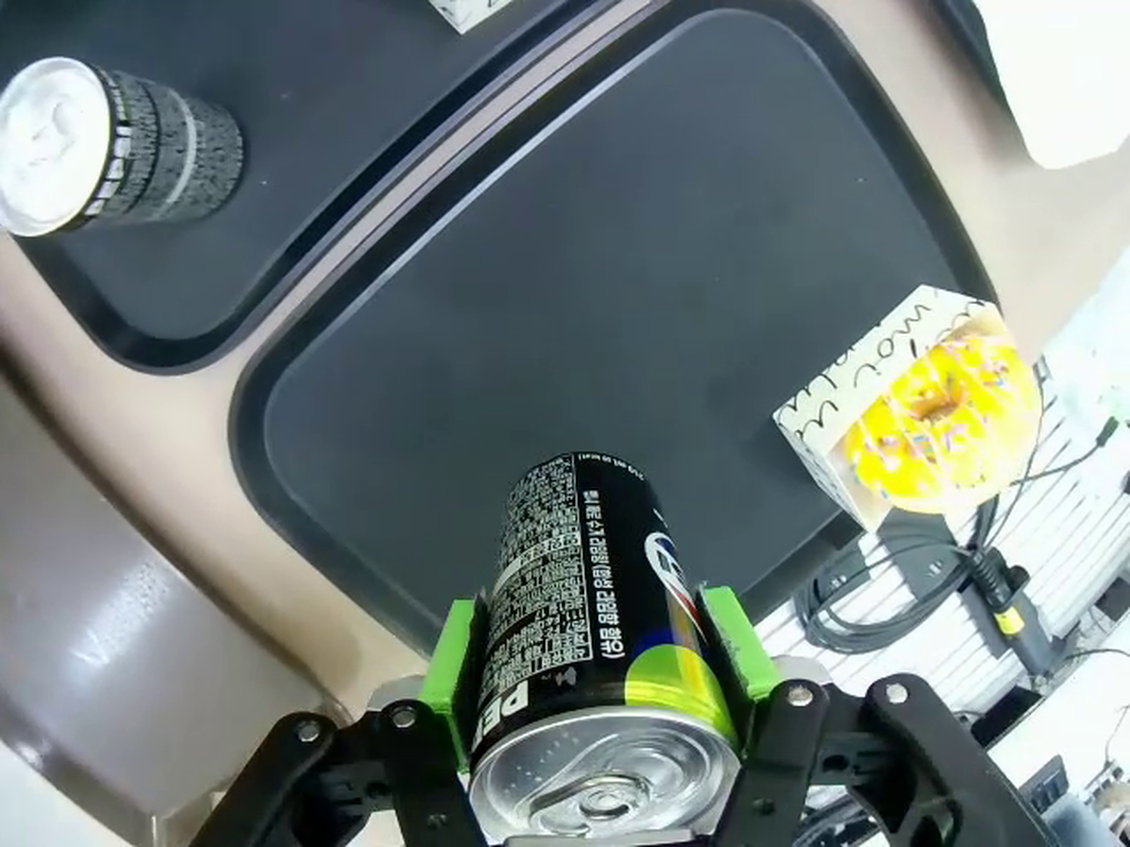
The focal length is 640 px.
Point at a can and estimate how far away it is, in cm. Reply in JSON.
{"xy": [602, 740], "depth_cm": 9.4}
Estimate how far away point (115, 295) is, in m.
0.241
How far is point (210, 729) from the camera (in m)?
0.324
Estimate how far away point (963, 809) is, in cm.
6.3
